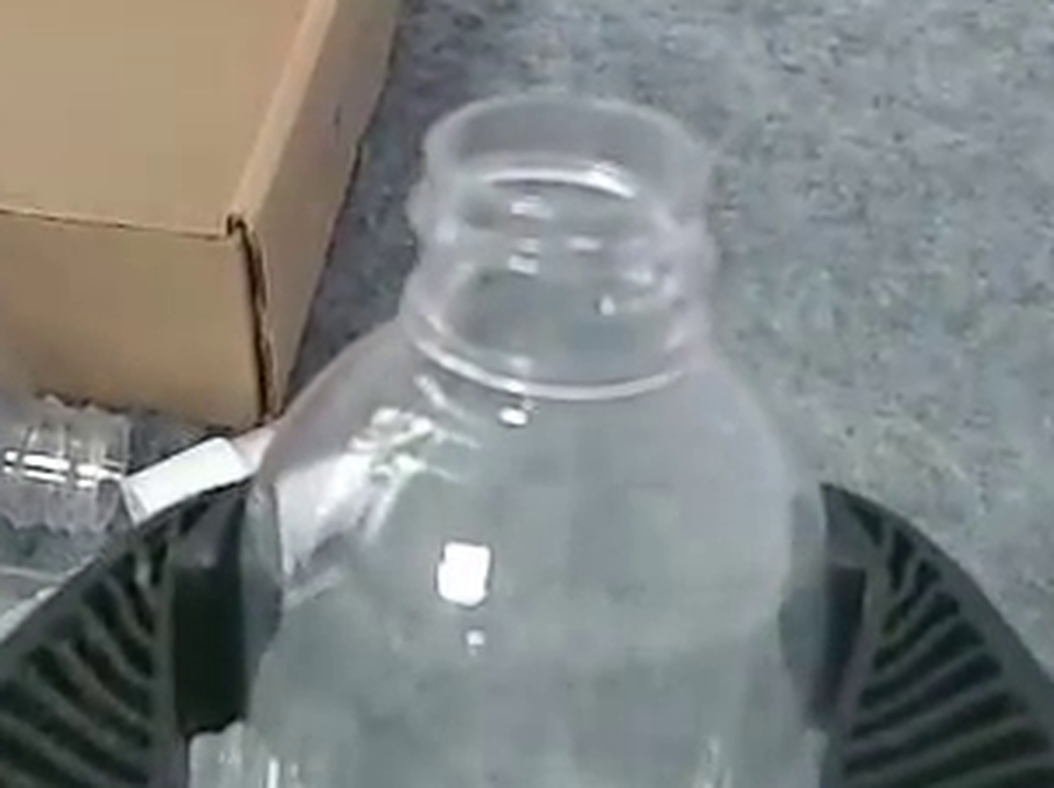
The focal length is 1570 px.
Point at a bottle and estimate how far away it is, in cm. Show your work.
Location: (537, 527)
Edge pixels: (246, 568), (820, 575)
Size in the image = √((820 − 246)² + (575 − 568)²) = 574 px
Real size ≈ 4.3 cm
Distance = focal length × real size ÷ size in the image = 1570 × 4.3 ÷ 574 = 11.8 cm
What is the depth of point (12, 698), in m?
0.096
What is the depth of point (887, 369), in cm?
28.9
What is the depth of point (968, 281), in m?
0.304
